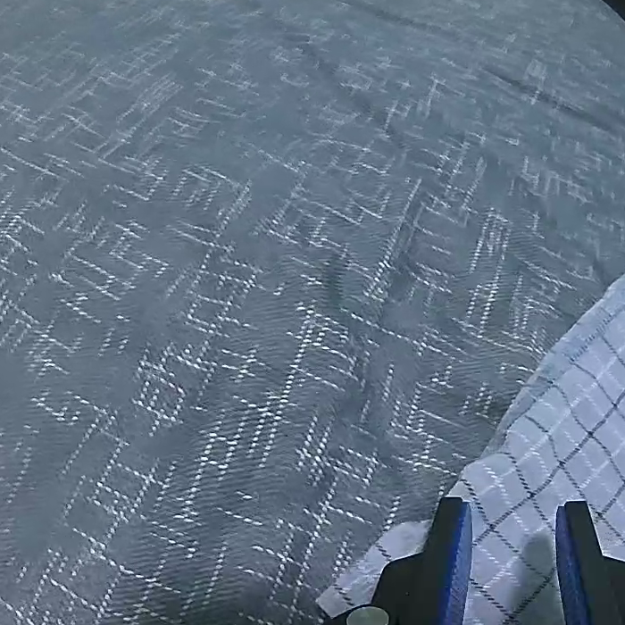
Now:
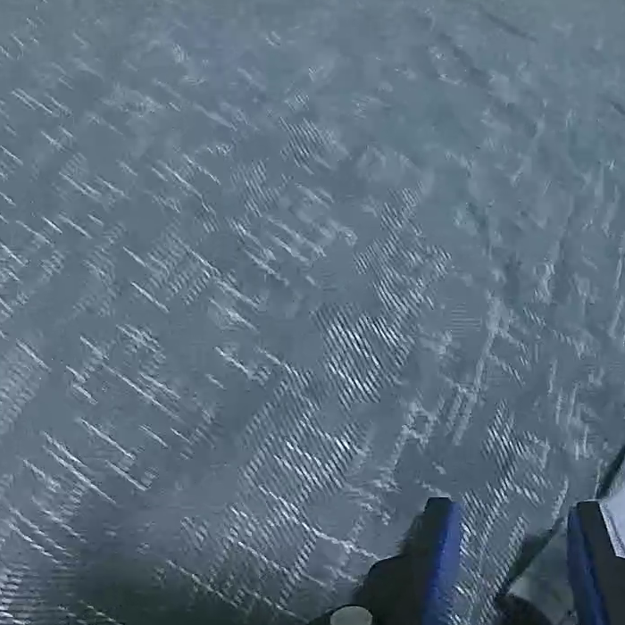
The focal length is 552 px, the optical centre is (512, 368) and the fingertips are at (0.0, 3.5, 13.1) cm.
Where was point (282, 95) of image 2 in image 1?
[111, 133]
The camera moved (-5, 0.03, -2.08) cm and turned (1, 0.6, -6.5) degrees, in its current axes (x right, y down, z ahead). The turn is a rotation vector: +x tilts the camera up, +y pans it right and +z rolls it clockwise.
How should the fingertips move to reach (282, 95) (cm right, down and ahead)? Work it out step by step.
Match in image 1: (111, 133)
Lens distortion: too large to triangulate
Depth ≈ 15.6 cm
Right of the camera ≈ -7.7 cm
Down from the camera ≈ -9.1 cm
From the fingertips = (right, down, depth) - fingertips = (-7.7, -9.1, 15.6) - (0.0, 3.5, 13.1) = (-7.7, -12.6, 2.5) cm
Between the fingers? no
